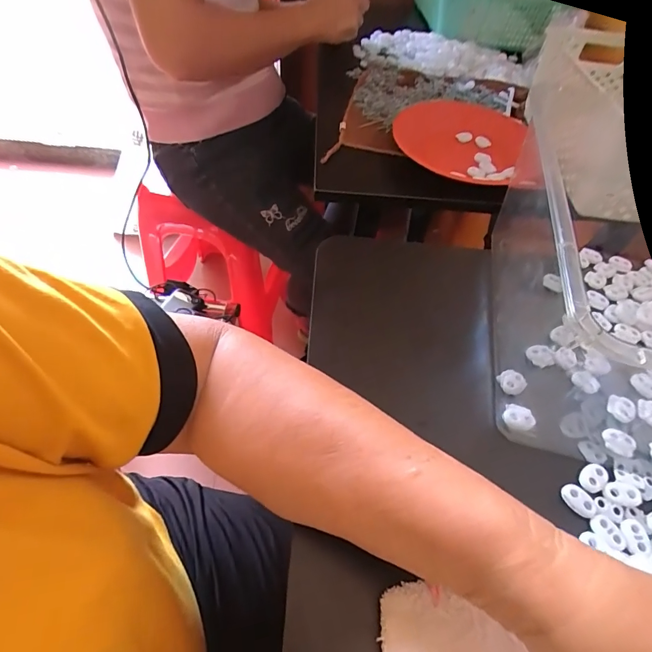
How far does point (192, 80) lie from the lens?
2.208ft

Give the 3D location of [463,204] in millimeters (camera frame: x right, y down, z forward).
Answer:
(167, -148, 487)

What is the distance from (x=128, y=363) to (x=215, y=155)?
678 mm

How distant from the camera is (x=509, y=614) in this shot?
6.50 inches

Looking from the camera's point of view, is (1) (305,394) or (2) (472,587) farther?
(1) (305,394)

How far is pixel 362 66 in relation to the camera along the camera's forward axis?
75.0 cm

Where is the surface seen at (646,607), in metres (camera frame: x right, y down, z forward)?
(0.113, 0.099, 0.142)

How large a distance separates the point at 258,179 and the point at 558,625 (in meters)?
0.85

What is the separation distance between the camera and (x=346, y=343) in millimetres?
471

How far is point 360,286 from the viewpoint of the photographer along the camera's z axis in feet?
1.40

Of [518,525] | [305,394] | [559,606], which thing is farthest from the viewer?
[305,394]

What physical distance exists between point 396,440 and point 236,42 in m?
0.57

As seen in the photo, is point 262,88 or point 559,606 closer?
point 559,606

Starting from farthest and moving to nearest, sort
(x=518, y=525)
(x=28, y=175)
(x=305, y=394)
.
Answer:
(x=28, y=175)
(x=305, y=394)
(x=518, y=525)

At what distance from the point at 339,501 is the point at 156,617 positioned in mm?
137

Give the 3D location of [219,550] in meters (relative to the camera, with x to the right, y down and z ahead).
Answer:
(-0.104, 0.220, 0.394)

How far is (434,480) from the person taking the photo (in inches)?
7.46

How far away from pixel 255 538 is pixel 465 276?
36.0 centimetres

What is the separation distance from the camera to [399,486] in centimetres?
19.2

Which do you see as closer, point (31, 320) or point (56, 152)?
point (31, 320)

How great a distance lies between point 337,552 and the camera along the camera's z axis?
0.24 meters

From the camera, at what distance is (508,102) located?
0.64m

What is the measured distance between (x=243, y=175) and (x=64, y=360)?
2.377 ft
